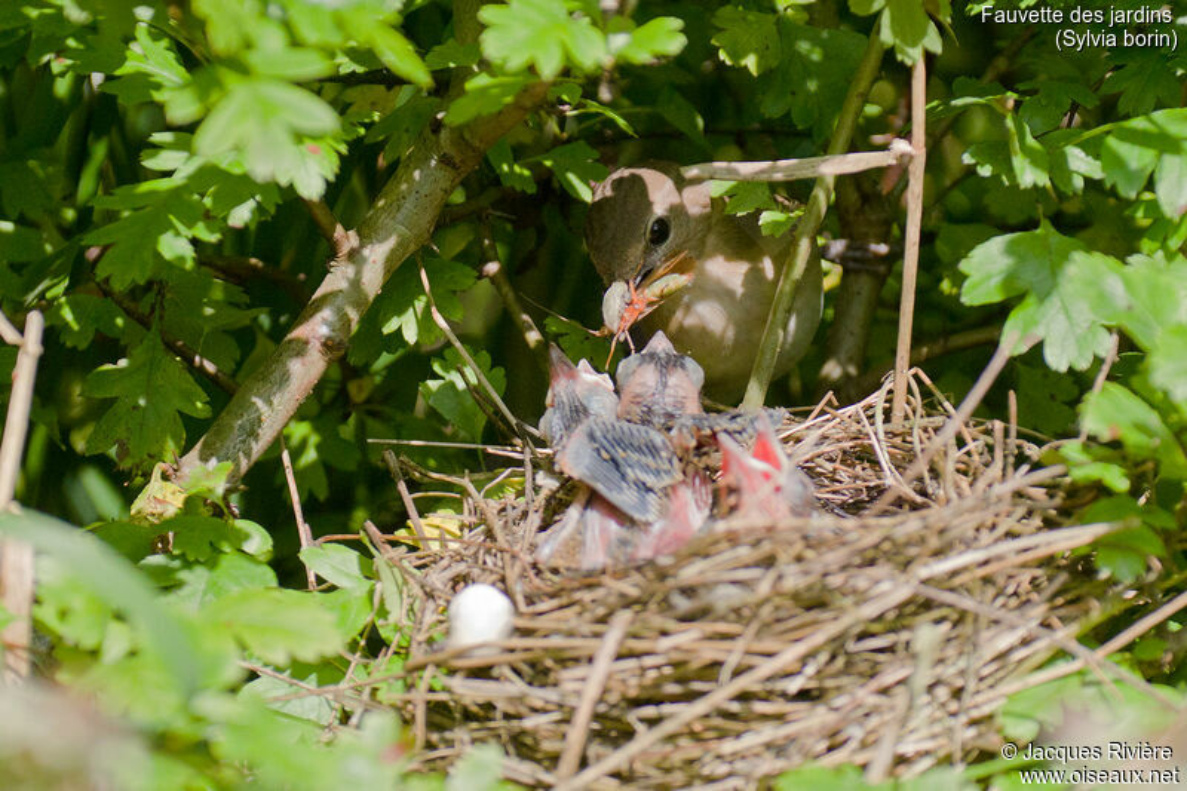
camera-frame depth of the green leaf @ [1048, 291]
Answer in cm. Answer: The green leaf @ [1048, 291] has a depth from the camera of 28.8 centimeters.
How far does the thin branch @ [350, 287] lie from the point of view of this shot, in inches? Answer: The range from the camera to the thin branch @ [350, 287] is 12.4 inches.
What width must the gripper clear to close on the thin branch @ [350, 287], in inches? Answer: The estimated width of the thin branch @ [350, 287] is 0.4 inches.
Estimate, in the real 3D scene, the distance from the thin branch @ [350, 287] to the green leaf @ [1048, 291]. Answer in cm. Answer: The segment joining the thin branch @ [350, 287] and the green leaf @ [1048, 291] has a length of 12.7 centimeters.
